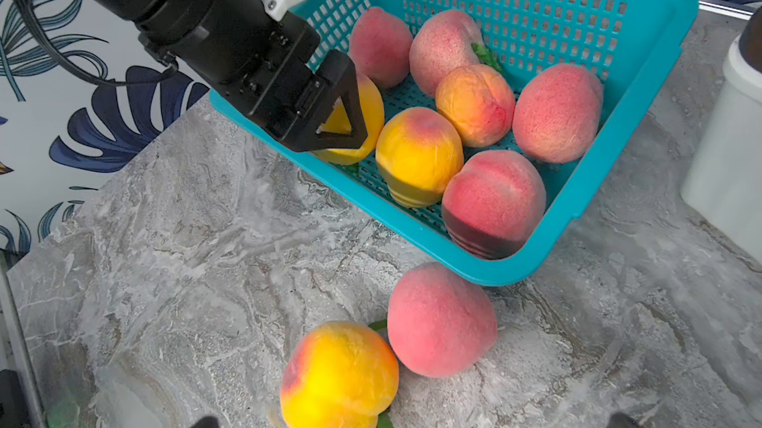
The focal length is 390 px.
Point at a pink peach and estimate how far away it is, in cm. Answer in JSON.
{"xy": [447, 35], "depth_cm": 36.9}
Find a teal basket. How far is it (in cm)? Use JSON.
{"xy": [604, 19], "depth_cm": 32.1}
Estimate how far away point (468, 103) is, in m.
0.334
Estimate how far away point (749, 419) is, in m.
0.239
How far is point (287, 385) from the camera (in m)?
0.256
